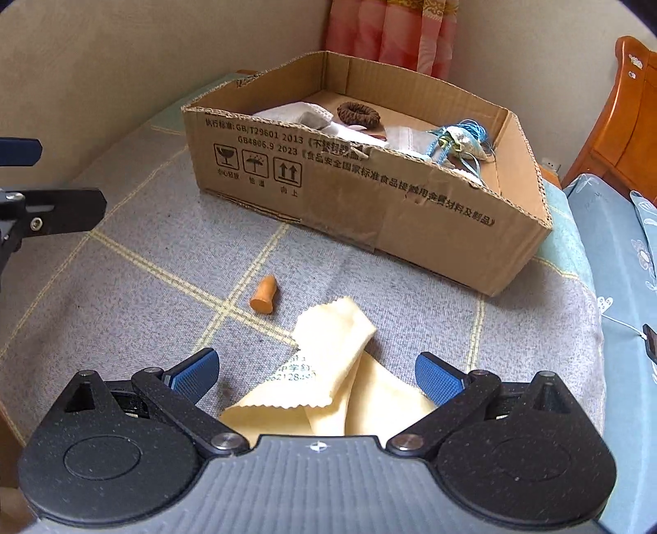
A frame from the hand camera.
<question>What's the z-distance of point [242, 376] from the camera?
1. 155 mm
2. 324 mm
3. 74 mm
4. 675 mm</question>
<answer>1</answer>
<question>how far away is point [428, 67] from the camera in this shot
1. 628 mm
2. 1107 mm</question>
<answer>1</answer>
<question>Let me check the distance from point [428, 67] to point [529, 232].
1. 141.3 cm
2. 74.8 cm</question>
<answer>2</answer>
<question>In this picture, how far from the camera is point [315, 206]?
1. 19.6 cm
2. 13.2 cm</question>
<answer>1</answer>
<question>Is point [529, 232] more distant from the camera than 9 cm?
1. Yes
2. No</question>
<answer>1</answer>
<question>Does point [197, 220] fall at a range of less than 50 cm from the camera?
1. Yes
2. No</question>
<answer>1</answer>
